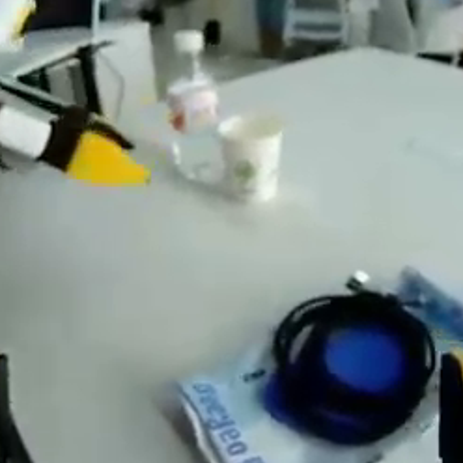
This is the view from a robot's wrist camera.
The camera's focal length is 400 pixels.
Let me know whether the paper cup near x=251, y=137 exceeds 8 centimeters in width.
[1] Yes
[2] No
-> [2] No
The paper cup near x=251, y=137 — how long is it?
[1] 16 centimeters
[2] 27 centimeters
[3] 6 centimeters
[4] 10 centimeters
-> [4] 10 centimeters
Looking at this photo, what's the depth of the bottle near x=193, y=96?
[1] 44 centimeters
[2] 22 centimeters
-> [1] 44 centimeters
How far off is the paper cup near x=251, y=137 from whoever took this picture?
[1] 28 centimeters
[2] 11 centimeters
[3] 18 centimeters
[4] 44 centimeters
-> [4] 44 centimeters
